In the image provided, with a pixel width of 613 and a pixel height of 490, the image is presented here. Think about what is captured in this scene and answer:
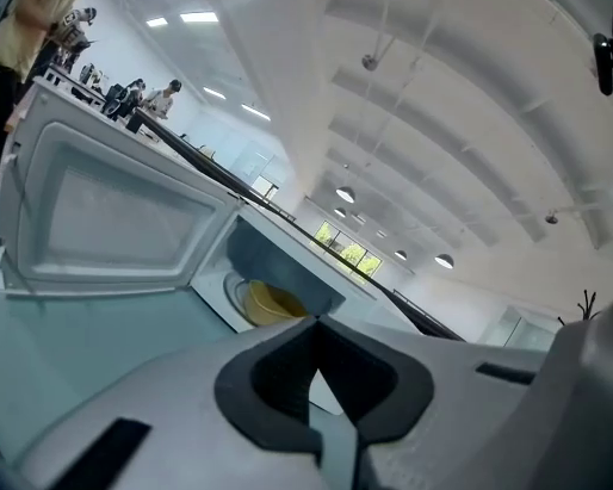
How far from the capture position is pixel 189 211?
0.276m

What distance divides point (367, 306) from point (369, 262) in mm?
6228

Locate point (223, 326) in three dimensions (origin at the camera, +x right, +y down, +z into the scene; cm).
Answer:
(-18.6, 18.5, 37.5)

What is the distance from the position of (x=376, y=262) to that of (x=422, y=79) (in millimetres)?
5413

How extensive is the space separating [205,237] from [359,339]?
346 mm

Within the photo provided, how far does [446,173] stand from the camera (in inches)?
118.97

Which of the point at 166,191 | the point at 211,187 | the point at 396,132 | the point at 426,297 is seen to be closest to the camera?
the point at 166,191

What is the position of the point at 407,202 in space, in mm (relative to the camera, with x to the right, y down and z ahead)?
(2960, -1228, 4752)

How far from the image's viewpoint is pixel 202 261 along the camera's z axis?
0.370 metres

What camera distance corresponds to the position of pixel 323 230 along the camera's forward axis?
6348mm

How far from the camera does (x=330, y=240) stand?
6340mm

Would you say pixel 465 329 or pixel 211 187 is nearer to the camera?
pixel 211 187

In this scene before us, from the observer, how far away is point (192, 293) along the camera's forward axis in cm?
38.5

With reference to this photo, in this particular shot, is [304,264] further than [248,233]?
No

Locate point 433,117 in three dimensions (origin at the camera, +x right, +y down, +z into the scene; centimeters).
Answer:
(215.9, -213.3, 221.2)

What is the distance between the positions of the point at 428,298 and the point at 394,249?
198.4cm

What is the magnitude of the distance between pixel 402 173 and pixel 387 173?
52.0 cm

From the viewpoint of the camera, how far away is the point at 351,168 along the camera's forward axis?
511.5 centimetres

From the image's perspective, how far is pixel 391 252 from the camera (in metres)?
5.861

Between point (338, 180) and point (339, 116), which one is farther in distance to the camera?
point (338, 180)

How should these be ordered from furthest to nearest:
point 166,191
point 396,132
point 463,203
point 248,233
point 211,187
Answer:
point 463,203
point 396,132
point 248,233
point 211,187
point 166,191

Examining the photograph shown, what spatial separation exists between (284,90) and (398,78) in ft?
5.858

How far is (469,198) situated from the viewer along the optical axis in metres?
3.088
